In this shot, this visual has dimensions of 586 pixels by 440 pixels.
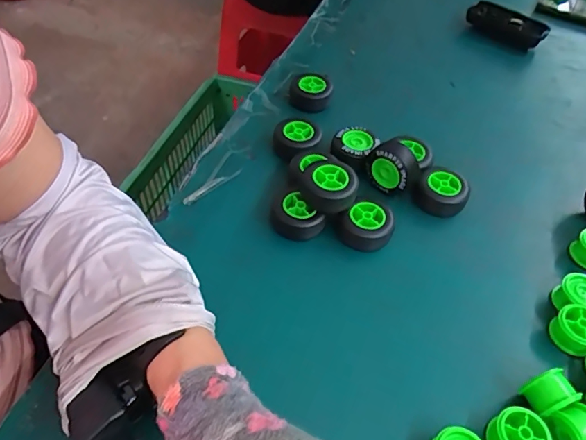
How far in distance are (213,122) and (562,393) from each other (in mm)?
959

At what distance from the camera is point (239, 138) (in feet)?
1.628

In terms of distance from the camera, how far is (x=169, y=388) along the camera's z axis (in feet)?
0.782

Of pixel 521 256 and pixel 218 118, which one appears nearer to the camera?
pixel 521 256

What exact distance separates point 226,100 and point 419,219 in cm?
79.0

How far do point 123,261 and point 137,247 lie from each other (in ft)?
0.059

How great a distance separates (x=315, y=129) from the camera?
474 millimetres

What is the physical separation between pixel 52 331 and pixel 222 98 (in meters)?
0.882

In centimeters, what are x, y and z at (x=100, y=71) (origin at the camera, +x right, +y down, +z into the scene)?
(-76.1, -58.7, 183.5)

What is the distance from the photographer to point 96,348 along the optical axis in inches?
10.70

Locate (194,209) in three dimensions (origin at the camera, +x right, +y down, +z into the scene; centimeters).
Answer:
(-8.9, -1.0, 42.0)

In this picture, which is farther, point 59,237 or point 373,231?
point 373,231

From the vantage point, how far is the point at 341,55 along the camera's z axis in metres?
0.620

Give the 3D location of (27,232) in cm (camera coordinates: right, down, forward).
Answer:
(-19.1, 0.9, 33.2)

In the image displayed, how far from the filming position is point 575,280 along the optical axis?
0.371 meters

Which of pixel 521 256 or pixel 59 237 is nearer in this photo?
pixel 59 237

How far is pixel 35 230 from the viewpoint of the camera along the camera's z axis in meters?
0.326

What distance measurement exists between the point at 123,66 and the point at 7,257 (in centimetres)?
167.9

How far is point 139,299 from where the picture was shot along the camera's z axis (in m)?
0.277

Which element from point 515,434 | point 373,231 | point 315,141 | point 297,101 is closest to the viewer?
point 515,434

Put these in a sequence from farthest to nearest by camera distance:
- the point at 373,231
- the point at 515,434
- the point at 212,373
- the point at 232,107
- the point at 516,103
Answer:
the point at 232,107
the point at 516,103
the point at 373,231
the point at 515,434
the point at 212,373

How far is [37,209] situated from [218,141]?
20.0 centimetres

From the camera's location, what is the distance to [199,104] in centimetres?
106.2
